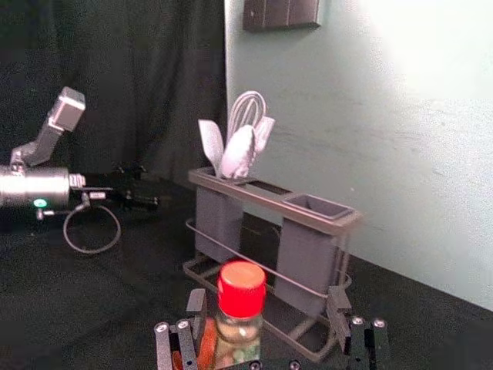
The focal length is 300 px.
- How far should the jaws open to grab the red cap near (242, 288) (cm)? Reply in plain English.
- 3.0 centimetres
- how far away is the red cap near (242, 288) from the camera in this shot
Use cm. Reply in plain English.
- It's roughly 18.9 centimetres from the lens.
